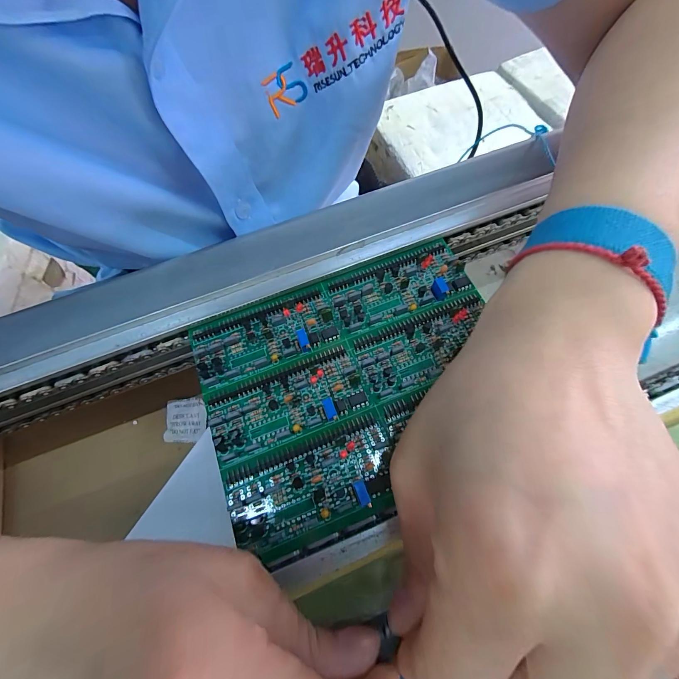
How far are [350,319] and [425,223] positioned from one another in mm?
78

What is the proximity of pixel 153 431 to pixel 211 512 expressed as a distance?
0.084m

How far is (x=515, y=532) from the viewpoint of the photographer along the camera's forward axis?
0.207 feet

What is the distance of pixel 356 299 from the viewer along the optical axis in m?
0.190

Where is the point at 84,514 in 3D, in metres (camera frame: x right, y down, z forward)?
(-0.193, 0.132, 0.243)

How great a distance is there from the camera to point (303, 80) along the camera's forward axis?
175 mm

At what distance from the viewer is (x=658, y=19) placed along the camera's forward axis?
14.0cm

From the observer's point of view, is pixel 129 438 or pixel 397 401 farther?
pixel 129 438

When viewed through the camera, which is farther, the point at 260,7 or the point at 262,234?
the point at 262,234

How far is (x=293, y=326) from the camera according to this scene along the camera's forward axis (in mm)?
186

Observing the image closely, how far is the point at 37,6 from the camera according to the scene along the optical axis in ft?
0.378

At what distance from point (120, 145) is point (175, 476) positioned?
21.8cm

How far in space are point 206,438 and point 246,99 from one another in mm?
229

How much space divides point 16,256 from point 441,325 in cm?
72.4

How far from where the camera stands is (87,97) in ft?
0.445

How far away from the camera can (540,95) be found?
603mm

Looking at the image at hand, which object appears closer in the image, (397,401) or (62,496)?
(397,401)

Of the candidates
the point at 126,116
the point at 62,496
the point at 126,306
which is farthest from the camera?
the point at 62,496

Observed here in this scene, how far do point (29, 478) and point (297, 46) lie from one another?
0.354 meters

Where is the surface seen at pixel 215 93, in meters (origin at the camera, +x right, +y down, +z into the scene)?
(-0.062, -0.124, 0.162)

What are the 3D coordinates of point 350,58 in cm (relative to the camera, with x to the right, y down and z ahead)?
(0.6, -14.1, 16.1)

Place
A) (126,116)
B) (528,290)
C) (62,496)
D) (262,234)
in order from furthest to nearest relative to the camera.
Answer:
(62,496) > (262,234) > (126,116) > (528,290)

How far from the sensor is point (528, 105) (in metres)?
0.604
